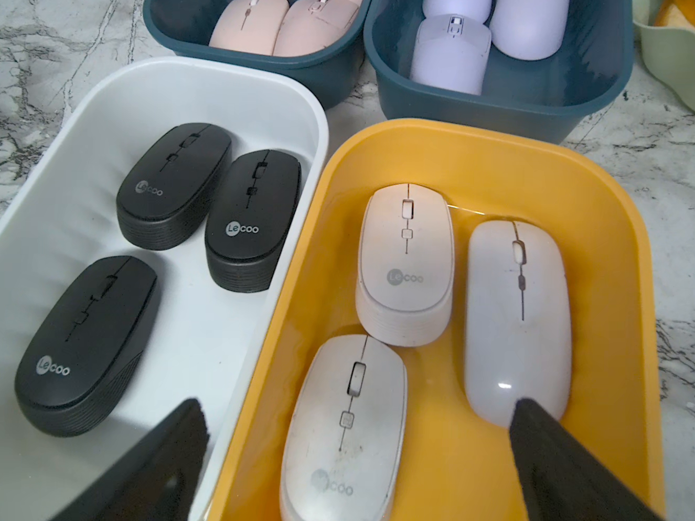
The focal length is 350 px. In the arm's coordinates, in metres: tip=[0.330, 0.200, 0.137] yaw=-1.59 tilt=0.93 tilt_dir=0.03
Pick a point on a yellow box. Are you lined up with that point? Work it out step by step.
Yellow box: at (494, 173)
Where the gripper would land, going straight down: (374, 421)
Gap right in the picture ≈ 0.074 m
Gap up in the picture ≈ 0.126 m
Picture right, in the arm's axes = (cos(yaw), sin(yaw)) = (cos(-1.59), sin(-1.59)) = (-0.019, -1.000)
Picture up, in the arm's axes = (-sin(yaw), cos(yaw)) = (1.000, -0.019)
Move = gap right × picture right + gap up × picture up = 0.074 × (-0.019, -1.000) + 0.126 × (1.000, -0.019) = (0.125, -0.076) m
Goal = tip + move = (0.330, 0.200) + (0.125, -0.076) = (0.455, 0.124) m
Distance to move = √(0.125² + (-0.076)²) = 0.146 m
Lined up (within 0.02 m)? 0.146 ≥ 0.02, so no
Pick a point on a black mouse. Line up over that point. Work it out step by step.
Black mouse: at (88, 343)
Where the gripper would land, going straight down: (374, 421)
Gap right in the picture ≈ -0.162 m
Gap up in the picture ≈ 0.035 m
Picture right, in the arm's axes = (cos(yaw), sin(yaw)) = (cos(-1.59), sin(-1.59)) = (-0.019, -1.000)
Picture up, in the arm's axes = (-sin(yaw), cos(yaw)) = (1.000, -0.019)
Move = gap right × picture right + gap up × picture up = -0.162 × (-0.019, -1.000) + 0.035 × (1.000, -0.019) = (0.038, 0.161) m
Goal = tip + move = (0.330, 0.200) + (0.038, 0.161) = (0.368, 0.361) m
Distance to move = √(0.038² + 0.161²) = 0.165 m
Already lined up (within 0.02 m)? 0.165 ≥ 0.02, so no
